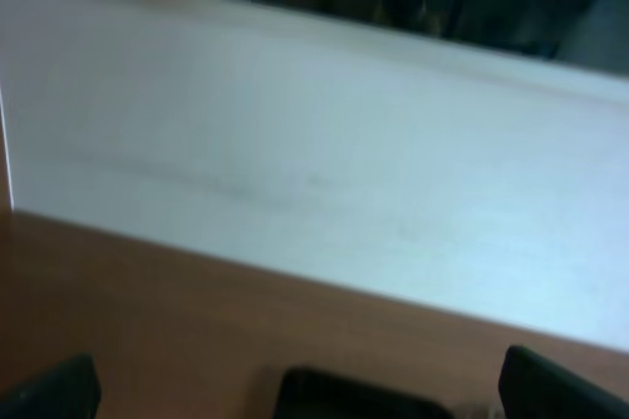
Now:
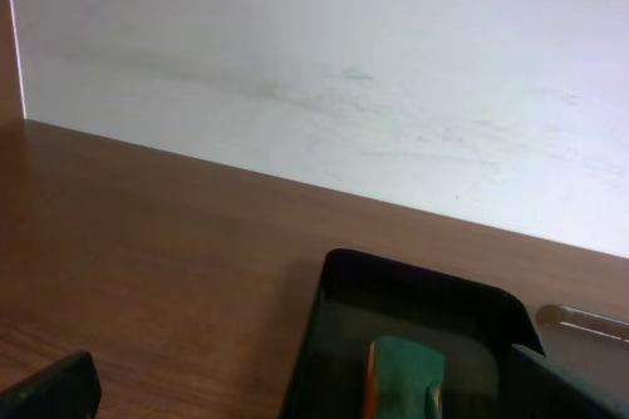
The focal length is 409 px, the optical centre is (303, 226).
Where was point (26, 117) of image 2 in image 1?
[14, 207]
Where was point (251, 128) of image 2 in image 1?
[224, 222]
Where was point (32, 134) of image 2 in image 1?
[18, 229]
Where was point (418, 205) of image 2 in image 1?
[378, 290]
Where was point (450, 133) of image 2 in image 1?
[404, 232]
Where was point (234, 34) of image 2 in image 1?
[207, 144]
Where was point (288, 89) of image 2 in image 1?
[257, 191]
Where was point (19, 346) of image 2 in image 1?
out of view
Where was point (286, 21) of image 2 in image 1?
[255, 135]
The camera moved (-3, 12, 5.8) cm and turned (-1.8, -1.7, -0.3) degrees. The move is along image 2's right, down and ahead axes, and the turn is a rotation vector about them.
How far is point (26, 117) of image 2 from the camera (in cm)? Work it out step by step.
Match in image 1: (14, 207)
Lens distortion: small
Corrected for the turn = (14, 207) rotated by (1.8, 1.7, 0.3) degrees = (31, 193)
Parallax in y = 193 - 117 = 76 px
Pixels from centre = 193 - 226 = -33 px
Depth = (focal length * move down - pixels from centre * move ahead) / parallax = (409 * 12 - (-33) * 5.8) / 76 = (4908 - (-191.4)) / 76 = 5099.4 / 76 = 67.1 cm
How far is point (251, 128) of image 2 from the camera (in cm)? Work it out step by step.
Match in image 1: (224, 222)
Lens distortion: small
Corrected for the turn = (224, 222) rotated by (1.8, 1.7, 0.3) degrees = (237, 209)
Parallax in y = 209 - 128 = 81 px
Pixels from centre = 209 - 226 = -17 px
Depth = (focal length * move down - pixels from centre * move ahead) / parallax = (409 * 12 - (-17) * 5.8) / 81 = (4908 - (-98.6)) / 81 = 5006.6 / 81 = 61.8 cm
